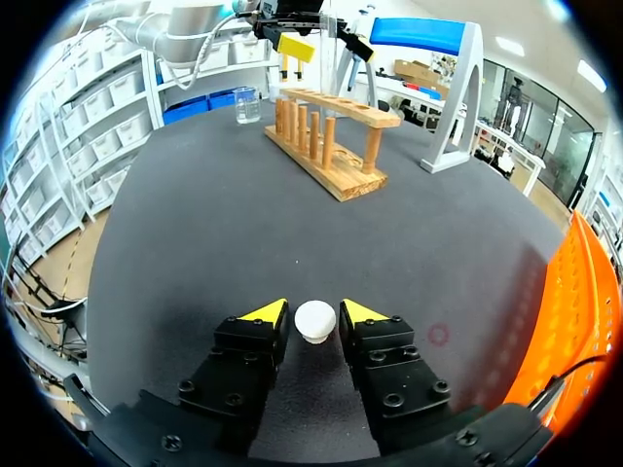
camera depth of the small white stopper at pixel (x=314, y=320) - 0.099m
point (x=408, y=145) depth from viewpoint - 0.338m
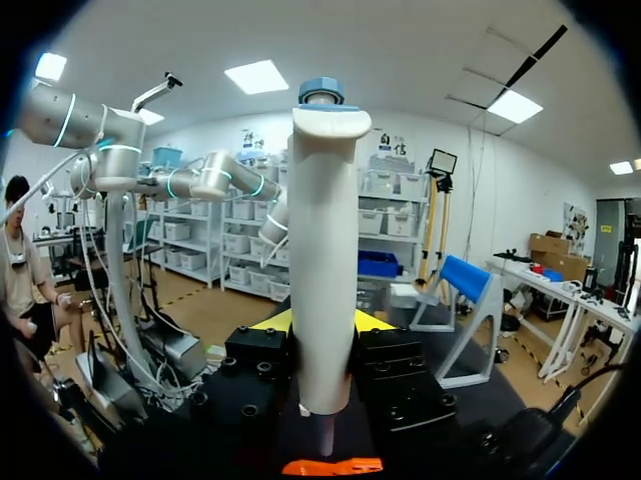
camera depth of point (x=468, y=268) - 0.419m
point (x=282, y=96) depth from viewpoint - 2.343m
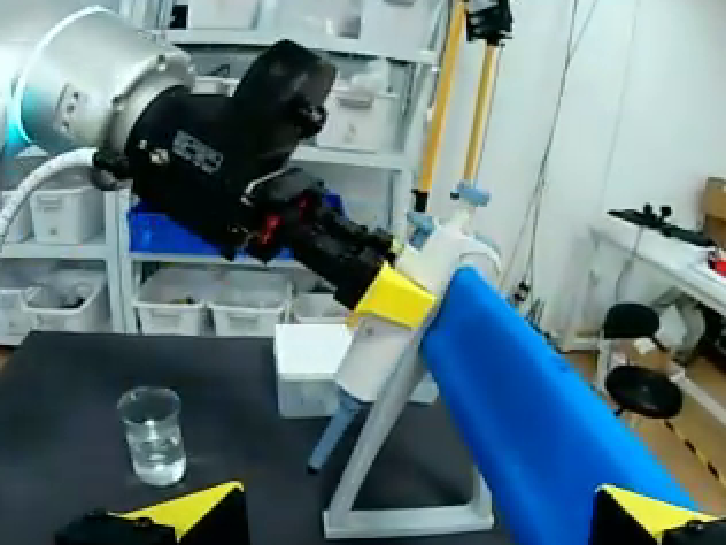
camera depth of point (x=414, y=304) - 0.258m
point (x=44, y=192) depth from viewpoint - 1.627m
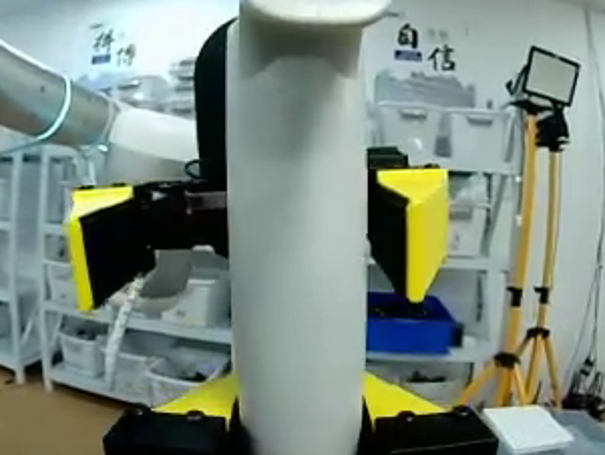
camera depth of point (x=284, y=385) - 0.079m
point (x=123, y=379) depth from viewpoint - 1.933m
